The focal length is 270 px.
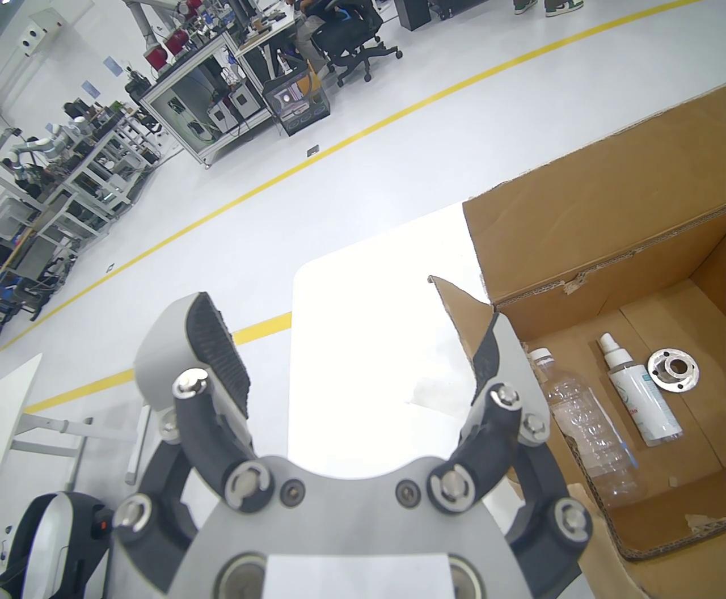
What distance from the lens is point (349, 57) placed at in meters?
2.523

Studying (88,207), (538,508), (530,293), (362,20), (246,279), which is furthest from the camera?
(88,207)

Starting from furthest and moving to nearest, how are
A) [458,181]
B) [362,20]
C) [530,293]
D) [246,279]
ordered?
1. [362,20]
2. [246,279]
3. [458,181]
4. [530,293]

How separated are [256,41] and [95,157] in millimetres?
3427

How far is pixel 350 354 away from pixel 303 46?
133.70 inches

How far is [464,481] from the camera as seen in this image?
6.1cm

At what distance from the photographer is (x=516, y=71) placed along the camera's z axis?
1.726 m

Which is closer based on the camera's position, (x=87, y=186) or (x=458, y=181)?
(x=458, y=181)

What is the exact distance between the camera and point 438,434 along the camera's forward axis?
0.401 metres

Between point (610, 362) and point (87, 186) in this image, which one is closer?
point (610, 362)

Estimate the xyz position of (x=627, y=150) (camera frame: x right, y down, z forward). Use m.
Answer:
(0.239, -0.133, 0.215)

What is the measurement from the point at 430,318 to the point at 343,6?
322.0 cm

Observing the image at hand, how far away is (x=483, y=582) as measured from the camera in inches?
1.93

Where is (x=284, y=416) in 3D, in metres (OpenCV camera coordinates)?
(-0.310, 0.510, 1.206)

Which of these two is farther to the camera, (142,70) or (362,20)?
(142,70)

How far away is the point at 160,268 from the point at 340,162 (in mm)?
1875

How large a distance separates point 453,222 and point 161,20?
4.281 m

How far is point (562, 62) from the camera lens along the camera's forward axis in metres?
1.602

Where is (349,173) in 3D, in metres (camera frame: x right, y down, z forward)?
(-0.032, -0.905, 1.893)

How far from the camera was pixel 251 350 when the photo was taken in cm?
148.0

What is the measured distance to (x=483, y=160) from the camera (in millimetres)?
1463

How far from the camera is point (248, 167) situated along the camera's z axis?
2.662m

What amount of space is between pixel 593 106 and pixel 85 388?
3.905 meters
